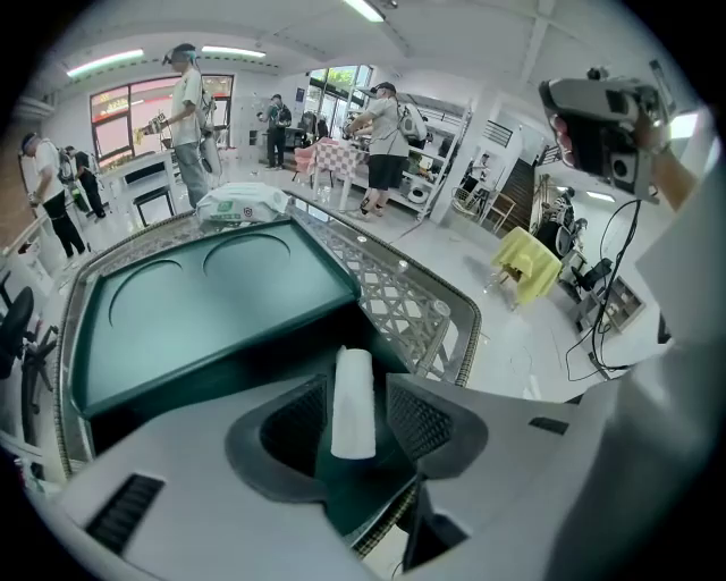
What is the distance between the camera and the surface at (467, 225)? Round it.
2.6 metres
Is the surface at (279, 159) farther from the camera than the surface at (363, 278)? Return a boolean.
true
Which one's nearer, the surface at (326, 190) or the surface at (270, 159)?
the surface at (326, 190)
How far is the surface at (453, 360) from me, looking through this camera? Round it.
0.2 metres
Measure how far the surface at (453, 360) and the surface at (270, 159) are from each other. Round it.
4.7 metres
